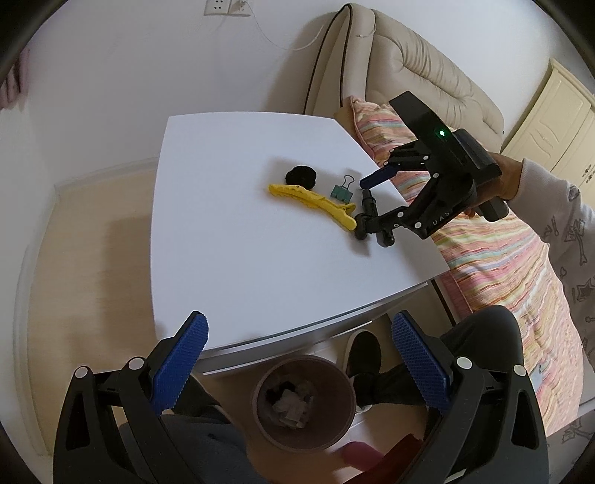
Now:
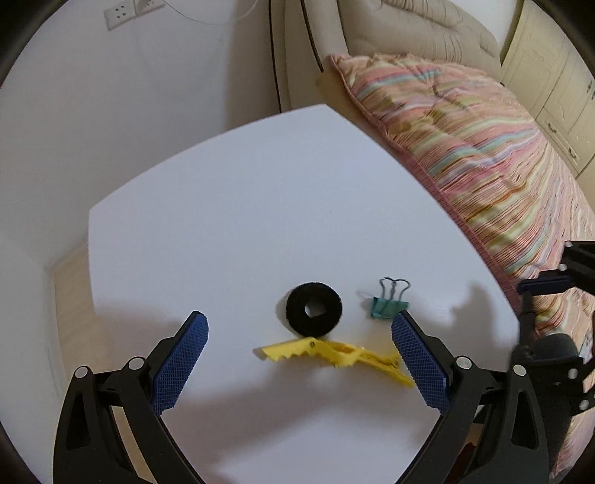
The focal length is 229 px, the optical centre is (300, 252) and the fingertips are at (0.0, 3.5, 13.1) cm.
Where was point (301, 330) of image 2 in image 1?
[293, 181]
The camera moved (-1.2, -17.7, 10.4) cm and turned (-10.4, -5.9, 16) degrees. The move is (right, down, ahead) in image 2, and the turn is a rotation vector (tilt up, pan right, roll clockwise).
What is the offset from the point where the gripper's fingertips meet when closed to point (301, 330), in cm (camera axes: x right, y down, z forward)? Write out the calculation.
Match in image 1: (293, 181)
Lens distortion: small
With the camera's turn undone = (293, 181) rotated by (10.4, 5.9, -16) degrees = (290, 135)
Disparity in y = 135 - 330 = -195 px
Pixels from centre = 135 - 252 = -117 px
Depth = (focal length * move down - pixels from centre * move ahead) / disparity = (229 * (-17.7) - (-117) * 10.4) / (-195) = (-4053.3 - (-1216.8)) / (-195) = -2836.5 / (-195) = 14.5 cm
Right of the camera ~ 0.1 cm
Down from the camera ~ 5.2 cm
Offset = (right, down, depth) - fingertips = (0.1, 5.2, 14.5) - (0.0, 3.5, 13.1) = (0.1, 1.7, 1.4) cm
If I closed now, would that point be between the fingertips? no
